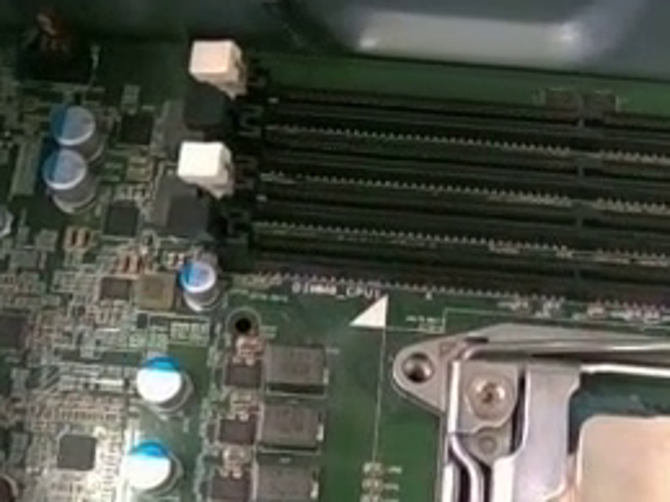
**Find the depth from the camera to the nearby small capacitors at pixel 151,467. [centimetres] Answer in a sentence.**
The nearby small capacitors at pixel 151,467 sits 16.9cm from the camera.

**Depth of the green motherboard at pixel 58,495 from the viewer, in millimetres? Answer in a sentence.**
The estimated depth of the green motherboard at pixel 58,495 from the camera is 176mm.

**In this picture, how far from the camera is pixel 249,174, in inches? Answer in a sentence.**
Pixel 249,174 has a depth from the camera of 7.2in.

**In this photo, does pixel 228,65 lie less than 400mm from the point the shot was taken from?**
Yes.

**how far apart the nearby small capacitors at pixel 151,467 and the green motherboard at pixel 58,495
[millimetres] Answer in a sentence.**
As the crow flies, the nearby small capacitors at pixel 151,467 to the green motherboard at pixel 58,495 is 20mm.

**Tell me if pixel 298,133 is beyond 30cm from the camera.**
No.

